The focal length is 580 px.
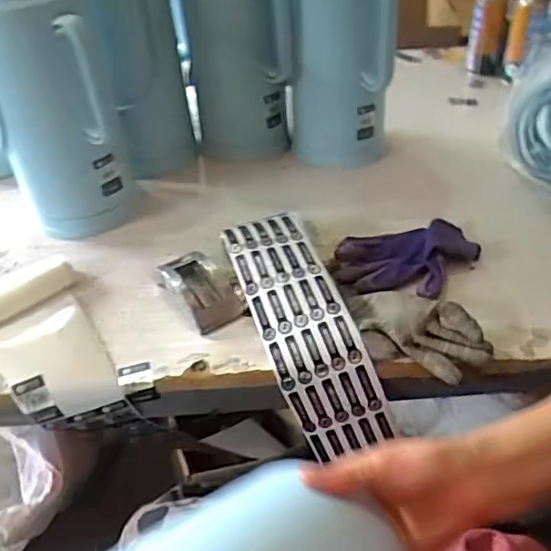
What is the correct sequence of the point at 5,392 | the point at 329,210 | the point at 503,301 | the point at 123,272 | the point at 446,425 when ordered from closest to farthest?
the point at 5,392 → the point at 503,301 → the point at 123,272 → the point at 329,210 → the point at 446,425

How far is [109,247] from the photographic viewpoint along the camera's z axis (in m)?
0.79

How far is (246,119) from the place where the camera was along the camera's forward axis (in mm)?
911

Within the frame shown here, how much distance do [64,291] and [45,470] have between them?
343 millimetres

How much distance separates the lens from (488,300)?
666 mm

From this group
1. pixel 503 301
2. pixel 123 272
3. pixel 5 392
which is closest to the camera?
pixel 5 392

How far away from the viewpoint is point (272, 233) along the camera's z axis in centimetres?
69.9

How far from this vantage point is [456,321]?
0.60 metres

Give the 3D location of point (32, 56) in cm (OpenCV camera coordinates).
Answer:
(-28.4, -25.6, 69.9)

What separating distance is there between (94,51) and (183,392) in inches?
16.97

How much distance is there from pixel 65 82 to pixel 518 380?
64.4 centimetres

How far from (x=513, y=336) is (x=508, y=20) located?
79.6 centimetres

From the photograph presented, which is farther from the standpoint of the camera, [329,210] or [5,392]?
[329,210]

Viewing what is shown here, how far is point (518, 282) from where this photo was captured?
0.70 m

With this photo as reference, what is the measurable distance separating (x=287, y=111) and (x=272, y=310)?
1.373 ft

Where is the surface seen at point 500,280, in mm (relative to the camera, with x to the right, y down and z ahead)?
(275, 6, 698)

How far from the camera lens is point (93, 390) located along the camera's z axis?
60.3 cm

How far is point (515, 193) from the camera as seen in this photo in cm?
92.4

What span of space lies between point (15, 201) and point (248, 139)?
1.221ft

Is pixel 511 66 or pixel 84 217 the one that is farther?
pixel 511 66

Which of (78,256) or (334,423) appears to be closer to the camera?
(334,423)

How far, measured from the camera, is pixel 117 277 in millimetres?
740

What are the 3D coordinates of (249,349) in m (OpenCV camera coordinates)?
(-0.027, 0.080, 0.631)
